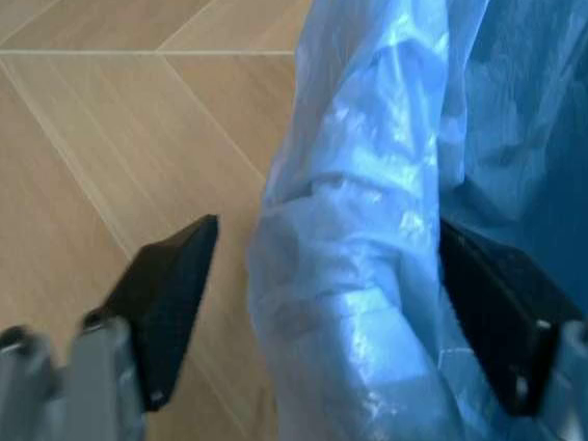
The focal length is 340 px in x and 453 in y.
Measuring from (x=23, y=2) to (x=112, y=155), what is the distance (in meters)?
0.231

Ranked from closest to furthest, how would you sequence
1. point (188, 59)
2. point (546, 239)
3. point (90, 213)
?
point (546, 239) → point (90, 213) → point (188, 59)

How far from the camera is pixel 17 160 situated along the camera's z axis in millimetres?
354

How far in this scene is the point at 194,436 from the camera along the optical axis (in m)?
0.277

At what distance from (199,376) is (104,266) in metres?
0.124

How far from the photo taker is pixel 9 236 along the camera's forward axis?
0.326 m

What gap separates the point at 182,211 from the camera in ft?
1.122

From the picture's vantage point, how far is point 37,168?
13.83 inches

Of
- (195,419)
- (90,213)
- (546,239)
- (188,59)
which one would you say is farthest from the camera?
(188,59)

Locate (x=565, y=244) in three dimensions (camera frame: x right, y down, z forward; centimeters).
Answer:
(16.9, 1.1, 20.4)

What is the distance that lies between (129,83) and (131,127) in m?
0.049

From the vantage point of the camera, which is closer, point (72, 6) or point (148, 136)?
point (148, 136)

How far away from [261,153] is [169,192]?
0.101 metres

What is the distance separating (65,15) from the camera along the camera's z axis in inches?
16.87

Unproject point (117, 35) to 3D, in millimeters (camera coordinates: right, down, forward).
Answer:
(-218, -172, 418)

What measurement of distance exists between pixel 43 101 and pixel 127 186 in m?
0.139

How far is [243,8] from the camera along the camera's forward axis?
1.432ft

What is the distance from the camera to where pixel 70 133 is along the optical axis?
36.7 cm

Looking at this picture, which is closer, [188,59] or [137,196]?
[137,196]

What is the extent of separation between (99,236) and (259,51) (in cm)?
24.0

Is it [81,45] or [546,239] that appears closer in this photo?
[546,239]

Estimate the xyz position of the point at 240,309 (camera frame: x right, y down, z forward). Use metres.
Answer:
(-0.050, 0.063, 0.312)

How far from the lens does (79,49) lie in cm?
41.0
